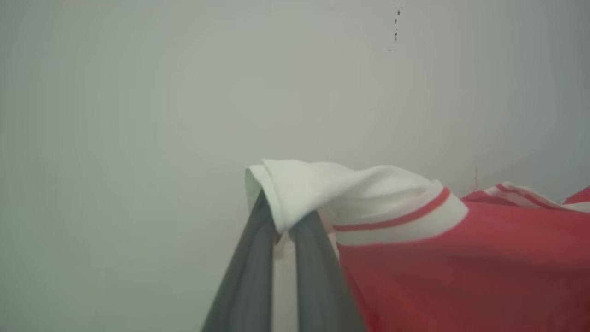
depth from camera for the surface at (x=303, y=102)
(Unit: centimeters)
32.2 cm, roughly.

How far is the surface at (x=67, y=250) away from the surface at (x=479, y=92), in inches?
It comes to 27.9 in.

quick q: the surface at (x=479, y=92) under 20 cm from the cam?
no

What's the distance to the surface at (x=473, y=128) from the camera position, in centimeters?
Looks like 34.1 cm.

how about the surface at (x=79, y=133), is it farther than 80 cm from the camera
no

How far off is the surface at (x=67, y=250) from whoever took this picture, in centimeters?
36.0 cm.

